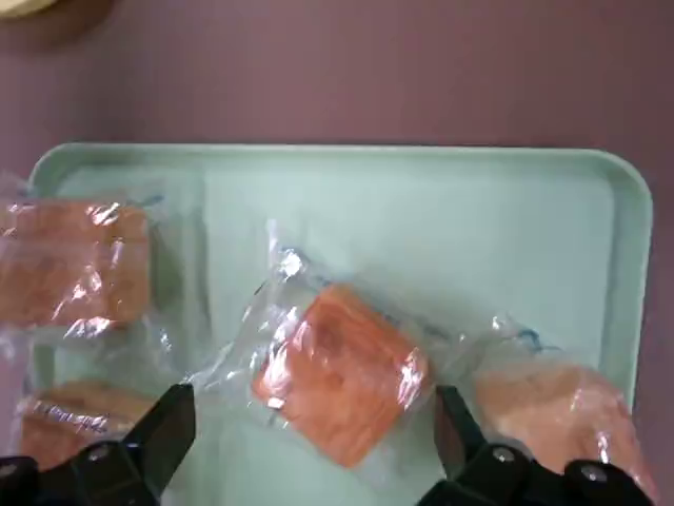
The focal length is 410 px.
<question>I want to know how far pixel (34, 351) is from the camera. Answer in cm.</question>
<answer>29.1 centimetres.</answer>
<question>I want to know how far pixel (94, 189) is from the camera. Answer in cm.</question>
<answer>27.7 centimetres.</answer>
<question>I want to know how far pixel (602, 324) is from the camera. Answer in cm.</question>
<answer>22.5 centimetres.</answer>
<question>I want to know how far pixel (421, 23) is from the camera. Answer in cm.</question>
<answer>23.1 centimetres.</answer>
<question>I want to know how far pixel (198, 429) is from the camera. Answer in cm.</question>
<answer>27.4 centimetres.</answer>
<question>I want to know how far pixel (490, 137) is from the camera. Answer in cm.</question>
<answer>22.9 centimetres.</answer>
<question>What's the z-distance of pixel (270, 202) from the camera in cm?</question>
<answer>25.5 centimetres.</answer>
